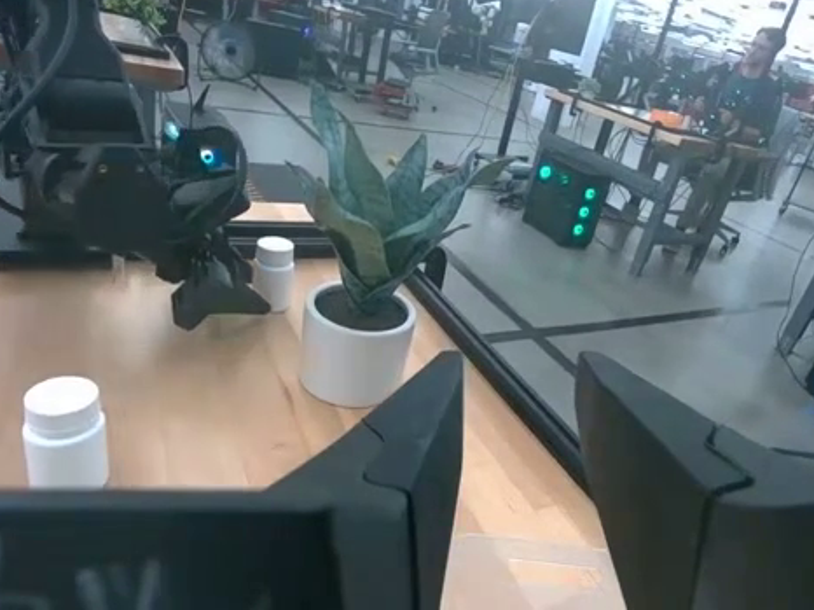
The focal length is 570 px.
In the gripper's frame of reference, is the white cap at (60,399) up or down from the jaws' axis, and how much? Down 0.113 meters.
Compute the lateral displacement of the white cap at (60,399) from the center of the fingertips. Left 0.242 meters.
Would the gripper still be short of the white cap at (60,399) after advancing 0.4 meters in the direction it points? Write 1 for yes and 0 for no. 0
